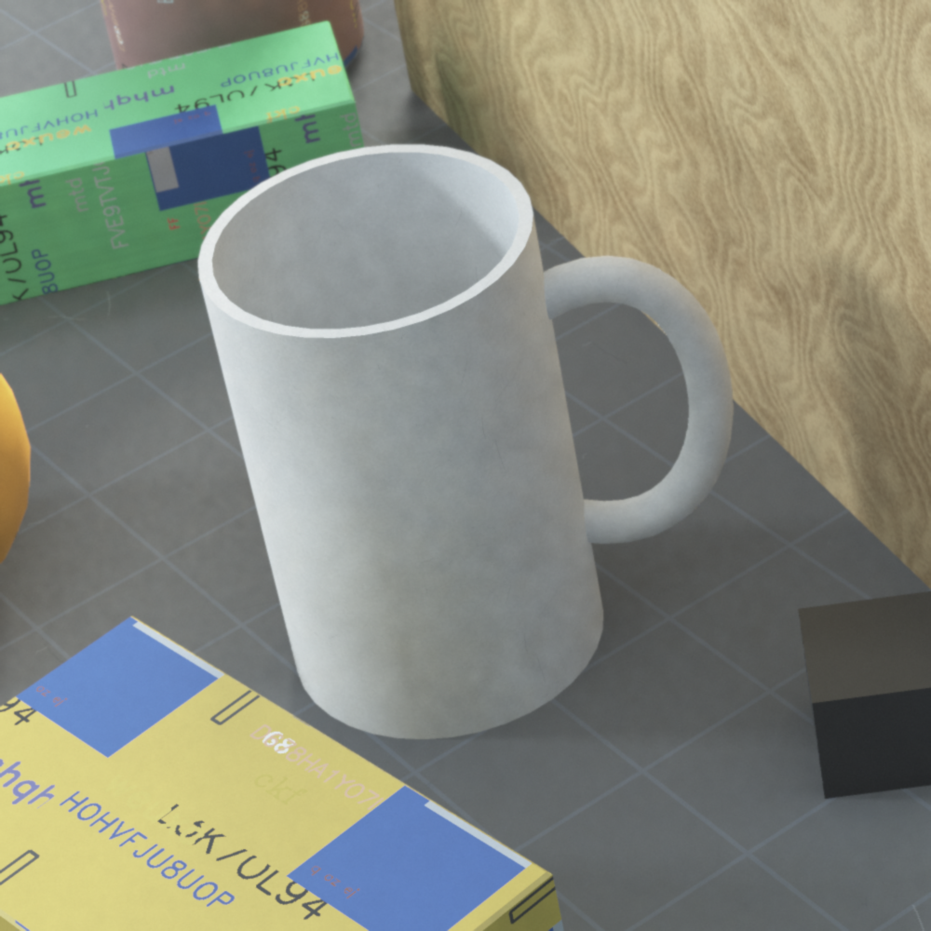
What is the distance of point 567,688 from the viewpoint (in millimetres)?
782

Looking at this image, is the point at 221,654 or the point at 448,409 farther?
the point at 221,654

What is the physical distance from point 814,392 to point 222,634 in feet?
0.493

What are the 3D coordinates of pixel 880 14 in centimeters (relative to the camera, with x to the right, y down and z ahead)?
(8.3, -9.1, 69.5)

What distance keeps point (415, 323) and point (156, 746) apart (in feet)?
0.336

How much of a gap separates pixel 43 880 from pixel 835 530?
23.7cm

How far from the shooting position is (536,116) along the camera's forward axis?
0.910m

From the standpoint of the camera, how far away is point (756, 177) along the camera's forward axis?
788mm

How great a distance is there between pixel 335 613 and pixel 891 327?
137 millimetres

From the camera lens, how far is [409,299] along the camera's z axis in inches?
30.99

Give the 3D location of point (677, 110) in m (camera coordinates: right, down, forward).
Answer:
(0.050, -0.084, 0.817)

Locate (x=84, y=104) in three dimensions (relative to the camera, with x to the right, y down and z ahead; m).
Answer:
(-0.105, -0.099, 0.948)

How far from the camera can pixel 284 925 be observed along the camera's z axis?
2.082ft

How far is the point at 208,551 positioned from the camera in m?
0.843

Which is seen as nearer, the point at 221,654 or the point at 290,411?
the point at 290,411

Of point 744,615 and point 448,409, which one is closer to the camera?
point 448,409

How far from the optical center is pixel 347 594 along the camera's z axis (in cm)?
75.5

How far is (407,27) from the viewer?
3.221 feet

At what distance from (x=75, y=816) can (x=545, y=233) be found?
0.309 metres

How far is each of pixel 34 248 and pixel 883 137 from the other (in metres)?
0.299

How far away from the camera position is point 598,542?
0.783m
